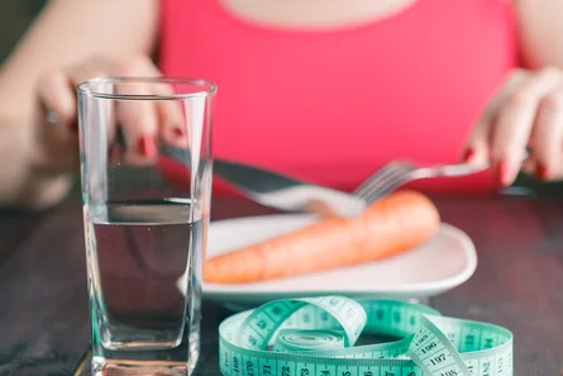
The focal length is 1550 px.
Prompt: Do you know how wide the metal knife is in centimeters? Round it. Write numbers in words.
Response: two centimetres

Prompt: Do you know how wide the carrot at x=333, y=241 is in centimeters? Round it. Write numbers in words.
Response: three centimetres

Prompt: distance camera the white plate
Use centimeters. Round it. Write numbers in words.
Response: ninety-one centimetres

